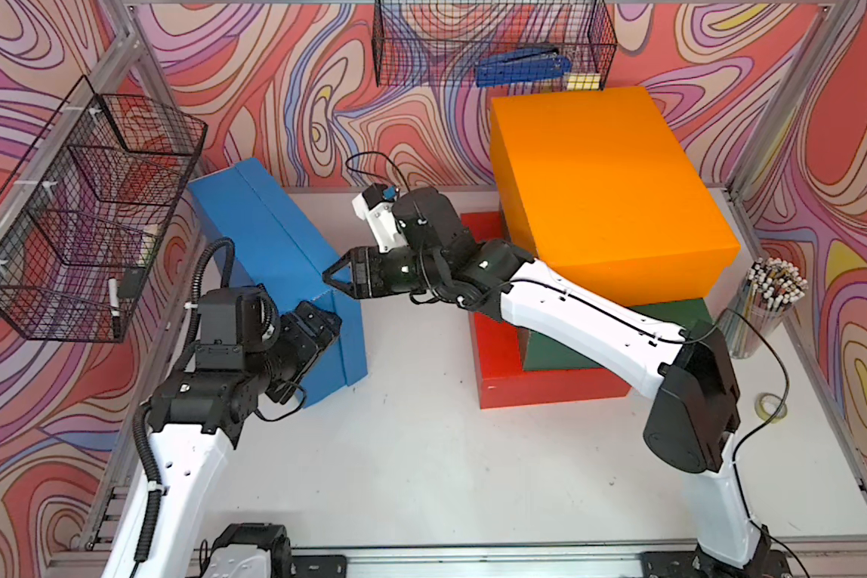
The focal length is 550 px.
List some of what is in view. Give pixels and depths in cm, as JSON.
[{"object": "blue stapler in basket", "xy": [501, 69], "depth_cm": 83.0}]
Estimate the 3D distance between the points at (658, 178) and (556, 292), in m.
0.292
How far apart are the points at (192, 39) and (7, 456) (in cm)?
70.3
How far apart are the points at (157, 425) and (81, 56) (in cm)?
64.4
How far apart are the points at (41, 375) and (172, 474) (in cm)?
44.1
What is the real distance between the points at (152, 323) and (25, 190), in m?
0.413
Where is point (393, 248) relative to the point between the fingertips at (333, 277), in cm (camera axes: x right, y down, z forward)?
8.8, -4.1, -5.5
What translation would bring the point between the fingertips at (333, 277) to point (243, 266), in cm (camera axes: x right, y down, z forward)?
-12.5, -1.6, 0.0
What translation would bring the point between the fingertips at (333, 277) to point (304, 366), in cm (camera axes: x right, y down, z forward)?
-1.7, 10.4, -8.8
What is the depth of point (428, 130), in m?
1.159
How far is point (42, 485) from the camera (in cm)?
76.1
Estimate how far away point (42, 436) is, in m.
0.769
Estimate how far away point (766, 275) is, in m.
0.857
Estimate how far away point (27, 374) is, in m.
0.740
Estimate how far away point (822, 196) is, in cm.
99.3
